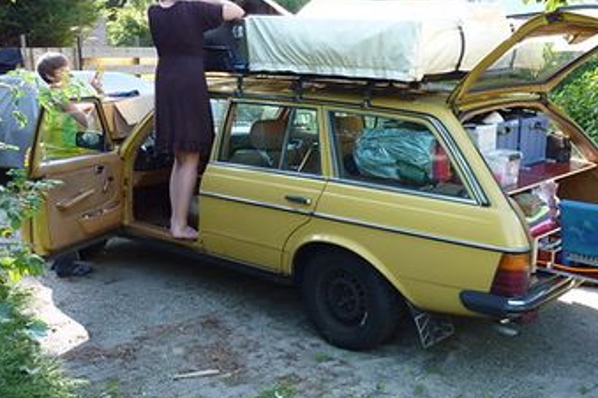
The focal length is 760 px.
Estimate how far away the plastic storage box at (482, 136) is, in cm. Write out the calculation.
Opposite edges: (467, 131), (497, 131)
Real size ≈ 18.8 cm
Apparent size = 497 − 467 = 30 px
Depth = focal length × real size / apparent size = 760 × 18.8 / 30 = 476.3 cm
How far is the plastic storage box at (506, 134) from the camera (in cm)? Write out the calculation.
Opposite edges: (508, 119), (508, 150)
Real size ≈ 20.8 cm
Apparent size = 150 − 119 = 31 px
Depth = focal length × real size / apparent size = 760 × 20.8 / 31 = 509.9 cm
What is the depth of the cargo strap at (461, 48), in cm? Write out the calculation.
Opposite edges: (461, 24), (458, 72)
Real size ≈ 29.1 cm
Apparent size = √((461 − 458)² + (72 − 24)²) = 48 px
Depth = focal length × real size / apparent size = 760 × 29.1 / 48 = 460.8 cm
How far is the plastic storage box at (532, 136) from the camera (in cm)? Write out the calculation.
Opposite edges: (529, 114), (529, 165)
Real size ≈ 36.8 cm
Apparent size = 165 − 114 = 51 px
Depth = focal length × real size / apparent size = 760 × 36.8 / 51 = 548.4 cm
